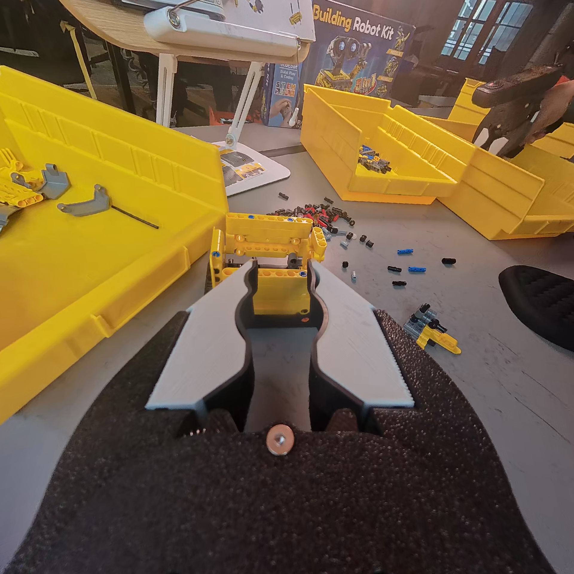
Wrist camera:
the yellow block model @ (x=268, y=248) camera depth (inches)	8.5
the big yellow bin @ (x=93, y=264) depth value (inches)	8.7
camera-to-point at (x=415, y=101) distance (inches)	32.9
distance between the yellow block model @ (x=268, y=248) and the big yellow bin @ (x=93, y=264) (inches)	6.4
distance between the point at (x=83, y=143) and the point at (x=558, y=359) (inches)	21.1
